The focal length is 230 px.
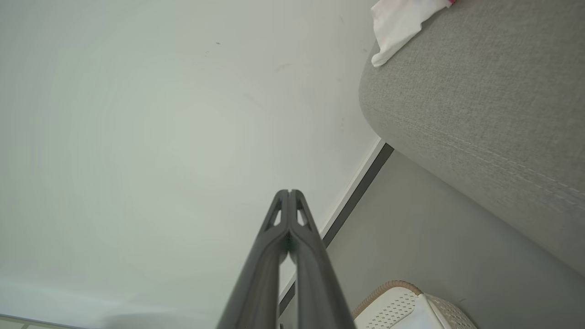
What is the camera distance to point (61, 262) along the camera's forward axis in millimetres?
740

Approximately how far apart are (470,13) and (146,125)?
2.245ft

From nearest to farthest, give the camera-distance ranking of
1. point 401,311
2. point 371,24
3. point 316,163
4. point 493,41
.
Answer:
1. point 493,41
2. point 401,311
3. point 371,24
4. point 316,163

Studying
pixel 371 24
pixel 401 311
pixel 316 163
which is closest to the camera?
pixel 401 311

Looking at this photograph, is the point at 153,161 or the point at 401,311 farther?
the point at 153,161

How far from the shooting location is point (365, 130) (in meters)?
0.68

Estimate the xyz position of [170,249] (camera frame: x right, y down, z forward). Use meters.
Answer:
(-0.434, 0.238, 0.787)

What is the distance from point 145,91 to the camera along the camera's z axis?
551mm

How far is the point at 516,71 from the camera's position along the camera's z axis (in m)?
0.15

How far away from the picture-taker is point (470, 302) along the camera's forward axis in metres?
0.42

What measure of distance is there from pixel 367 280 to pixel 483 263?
32.0cm

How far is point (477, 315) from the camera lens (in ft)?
1.30

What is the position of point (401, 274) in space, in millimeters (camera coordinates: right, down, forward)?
(288, 237, 568)

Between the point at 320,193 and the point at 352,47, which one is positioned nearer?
the point at 352,47

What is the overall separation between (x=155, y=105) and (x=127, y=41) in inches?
5.91

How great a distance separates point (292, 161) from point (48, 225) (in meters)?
0.81

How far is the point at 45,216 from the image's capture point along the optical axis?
0.66 meters

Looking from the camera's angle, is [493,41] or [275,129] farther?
[275,129]

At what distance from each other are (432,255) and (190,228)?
0.72 m

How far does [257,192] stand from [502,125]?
63.7 centimetres

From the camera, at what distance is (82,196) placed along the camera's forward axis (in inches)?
25.58

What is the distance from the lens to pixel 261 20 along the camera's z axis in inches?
20.34

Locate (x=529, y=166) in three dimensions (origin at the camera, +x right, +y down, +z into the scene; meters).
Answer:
(0.165, -0.012, 0.144)
